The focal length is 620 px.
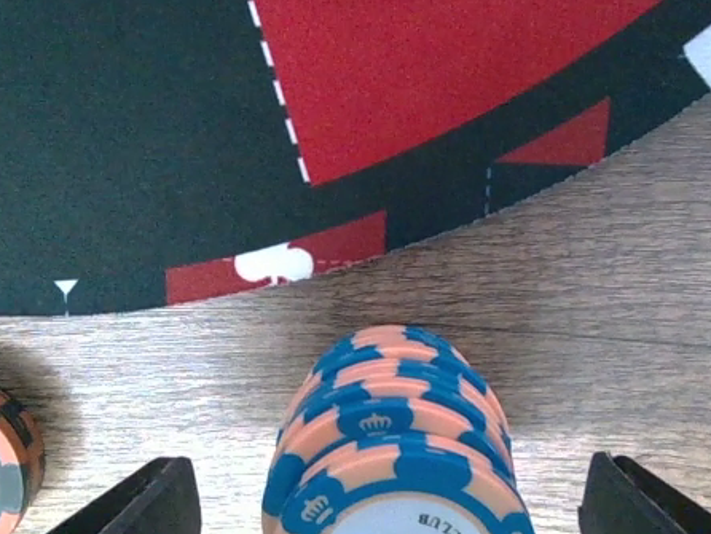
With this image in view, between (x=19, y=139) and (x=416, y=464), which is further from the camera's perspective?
(x=19, y=139)

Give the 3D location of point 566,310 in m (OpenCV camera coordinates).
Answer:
(0.044, 0.009, 0.128)

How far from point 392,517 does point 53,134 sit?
3.77 inches

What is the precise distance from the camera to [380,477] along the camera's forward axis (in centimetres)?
7.9

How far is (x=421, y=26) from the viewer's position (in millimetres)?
116

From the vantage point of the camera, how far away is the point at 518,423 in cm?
13.4

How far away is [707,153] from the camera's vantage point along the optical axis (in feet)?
0.396

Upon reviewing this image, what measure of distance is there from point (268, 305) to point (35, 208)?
50mm

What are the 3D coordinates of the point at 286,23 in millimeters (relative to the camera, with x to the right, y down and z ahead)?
(-13, -45, 116)

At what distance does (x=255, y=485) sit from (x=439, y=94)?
0.092 m

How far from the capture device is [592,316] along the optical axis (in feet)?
0.421

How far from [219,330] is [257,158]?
3.7 centimetres

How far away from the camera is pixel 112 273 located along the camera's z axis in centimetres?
12.7

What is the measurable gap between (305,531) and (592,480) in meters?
0.046

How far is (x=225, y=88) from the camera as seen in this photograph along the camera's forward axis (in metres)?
0.119

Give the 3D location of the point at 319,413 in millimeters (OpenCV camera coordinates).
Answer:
(-5, 22, 93)

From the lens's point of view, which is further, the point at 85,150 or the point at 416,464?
the point at 85,150

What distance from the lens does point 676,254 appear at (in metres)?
0.125

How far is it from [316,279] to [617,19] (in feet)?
0.251

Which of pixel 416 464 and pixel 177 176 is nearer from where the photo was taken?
pixel 416 464

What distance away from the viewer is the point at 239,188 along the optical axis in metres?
0.123
